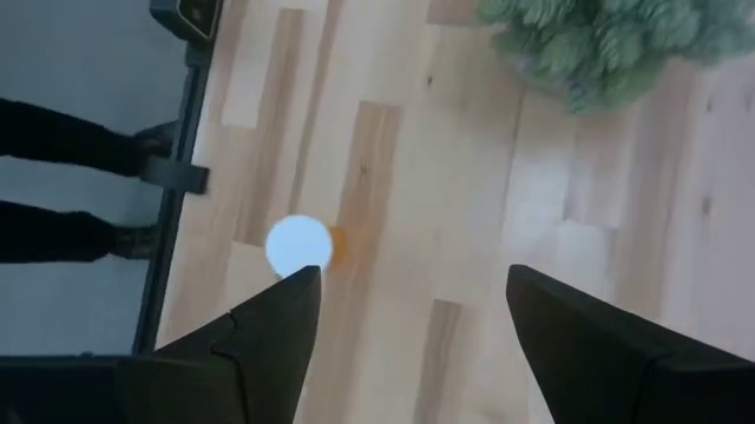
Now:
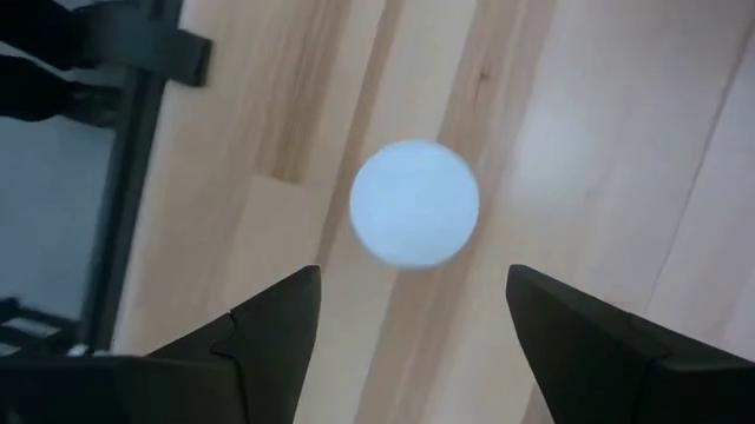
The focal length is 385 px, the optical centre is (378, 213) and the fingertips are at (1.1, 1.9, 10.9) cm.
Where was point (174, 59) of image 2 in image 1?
[188, 181]
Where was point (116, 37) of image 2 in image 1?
[157, 173]
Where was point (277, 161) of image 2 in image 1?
[247, 234]
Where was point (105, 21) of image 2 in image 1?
[151, 166]
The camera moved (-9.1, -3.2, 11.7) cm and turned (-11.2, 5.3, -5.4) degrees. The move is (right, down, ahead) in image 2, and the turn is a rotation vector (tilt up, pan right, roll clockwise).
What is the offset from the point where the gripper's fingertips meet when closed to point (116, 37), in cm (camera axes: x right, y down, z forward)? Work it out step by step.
Match in image 1: (157, 173)
Lens distortion: small
With the camera's turn undone = (157, 173) rotated by (11.2, -5.3, 5.4) degrees = (104, 64)
Shift in y = 64 - 37 = 27 px
Pixels from centre = 64 - 213 = -149 px
Depth = (focal length · move down - pixels from centre · move ahead) / shift = (385 · (-3.2) - (-149) · 11.7) / 27 = (-1232 - (-1743.3)) / 27 = 511.3 / 27 = 18.9 cm
Right of the camera ≈ -13.1 cm
Down from the camera ≈ -8.8 cm
From the fingertips = (right, down, depth) - fingertips = (-13.1, -8.8, 18.9) - (1.1, 1.9, 10.9) = (-14.2, -10.7, 8.0) cm
If I closed now, would that point be between the fingertips? no
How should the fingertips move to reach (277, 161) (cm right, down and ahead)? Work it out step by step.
Match in image 1: (247, 234)
Lens distortion: small
With the camera's turn undone = (247, 234) rotated by (11.2, -5.3, 5.4) degrees = (206, 143)
Shift in x = 206 - 277 = -71 px
Pixels from centre = 206 - 378 = -172 px
Depth = (focal length · move right - pixels from centre · move ahead) / shift = (385 · (-9.1) - (-172) · 11.7) / (-71) = (-3503.5 - (-2012.4)) / (-71) = -1491.1 / (-71) = 21.0 cm
Right of the camera = (x - centre x) · depth / focal length = (277 - 378) · 21.0 / 385 = -5.5 cm
Down from the camera = (y - centre y) · depth / focal length = (161 - 213) · 21.0 / 385 = -2.8 cm
From the fingertips = (right, down, depth) - fingertips = (-5.5, -2.8, 21.0) - (1.1, 1.9, 10.9) = (-6.6, -4.7, 10.1) cm
If I closed now, would that point be between the fingertips? no
